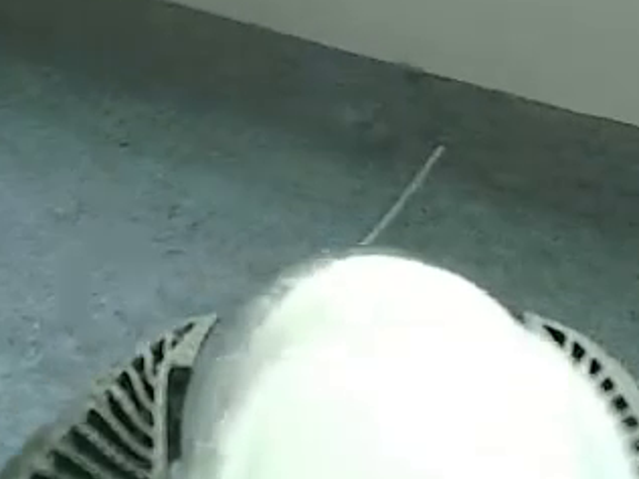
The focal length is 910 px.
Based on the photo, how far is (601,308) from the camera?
39.1 cm

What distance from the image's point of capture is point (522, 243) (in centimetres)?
42.5

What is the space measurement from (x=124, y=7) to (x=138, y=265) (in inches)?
10.56

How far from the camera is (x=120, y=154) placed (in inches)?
19.31

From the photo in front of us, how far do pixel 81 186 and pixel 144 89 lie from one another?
0.311 feet

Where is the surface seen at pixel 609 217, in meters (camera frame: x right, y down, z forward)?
(0.141, -0.011, 0.438)

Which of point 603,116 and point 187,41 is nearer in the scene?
point 603,116

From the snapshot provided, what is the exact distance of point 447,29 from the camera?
1.789 ft

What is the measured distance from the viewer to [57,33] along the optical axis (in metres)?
0.60

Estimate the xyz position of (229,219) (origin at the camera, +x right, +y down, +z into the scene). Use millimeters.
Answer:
(-44, -10, 447)

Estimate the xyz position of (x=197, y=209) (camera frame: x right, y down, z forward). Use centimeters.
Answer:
(-6.0, -1.5, 45.3)

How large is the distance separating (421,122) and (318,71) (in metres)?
0.08

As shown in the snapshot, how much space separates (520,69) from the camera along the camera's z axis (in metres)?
0.53

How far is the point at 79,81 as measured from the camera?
0.55 meters

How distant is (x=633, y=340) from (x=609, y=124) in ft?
0.53

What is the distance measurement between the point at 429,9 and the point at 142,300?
259mm

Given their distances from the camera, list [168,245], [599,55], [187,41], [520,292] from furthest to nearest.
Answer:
[187,41] > [599,55] > [168,245] > [520,292]

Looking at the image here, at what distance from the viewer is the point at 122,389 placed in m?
0.10

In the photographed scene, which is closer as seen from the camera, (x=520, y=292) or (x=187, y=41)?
(x=520, y=292)

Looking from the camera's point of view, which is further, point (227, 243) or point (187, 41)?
point (187, 41)

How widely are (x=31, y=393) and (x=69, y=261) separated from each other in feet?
0.25

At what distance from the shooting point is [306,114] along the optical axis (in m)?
0.52

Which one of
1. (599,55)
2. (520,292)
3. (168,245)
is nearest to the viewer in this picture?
(520,292)
